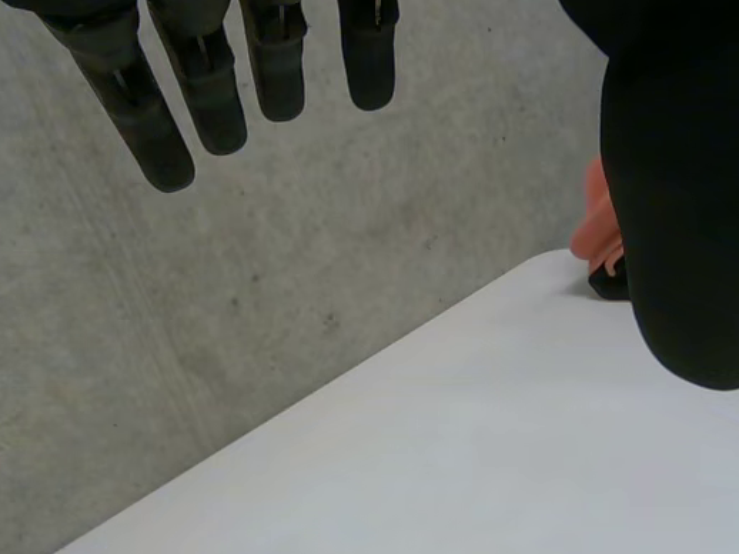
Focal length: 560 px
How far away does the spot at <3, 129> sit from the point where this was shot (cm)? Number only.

56.2

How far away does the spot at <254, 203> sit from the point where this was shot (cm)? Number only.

70.5

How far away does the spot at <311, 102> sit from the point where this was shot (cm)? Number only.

75.5

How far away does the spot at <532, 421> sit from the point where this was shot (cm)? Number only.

46.4

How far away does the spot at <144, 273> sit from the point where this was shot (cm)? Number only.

63.0

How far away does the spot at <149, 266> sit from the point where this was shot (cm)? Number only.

63.3

